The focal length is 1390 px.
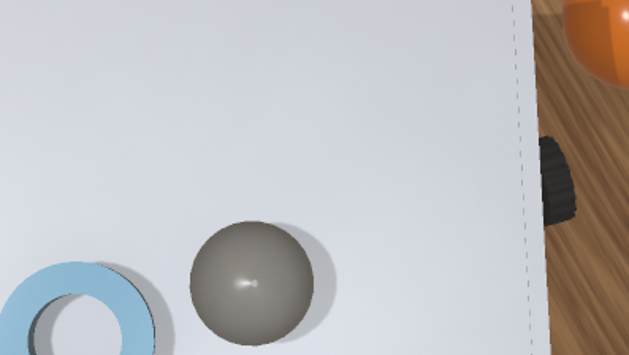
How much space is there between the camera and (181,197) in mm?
500

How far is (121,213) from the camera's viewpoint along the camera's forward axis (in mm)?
497

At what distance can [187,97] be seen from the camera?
0.50 meters

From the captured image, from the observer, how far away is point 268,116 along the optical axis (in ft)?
1.66

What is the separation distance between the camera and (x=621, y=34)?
732mm

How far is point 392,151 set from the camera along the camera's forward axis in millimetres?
508

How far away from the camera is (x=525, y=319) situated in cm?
50.7
